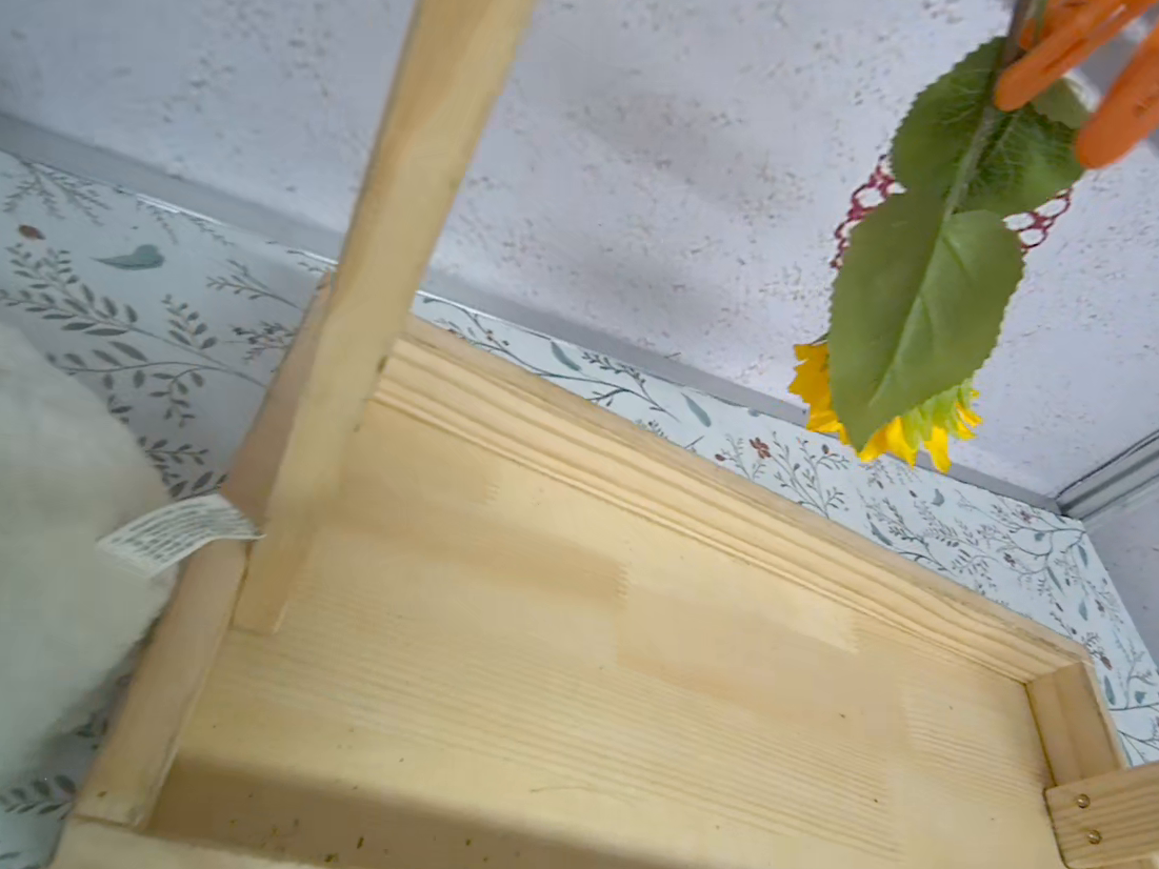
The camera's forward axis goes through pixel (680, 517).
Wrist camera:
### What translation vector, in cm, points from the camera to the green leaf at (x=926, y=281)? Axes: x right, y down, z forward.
9.5, -7.3, 23.0

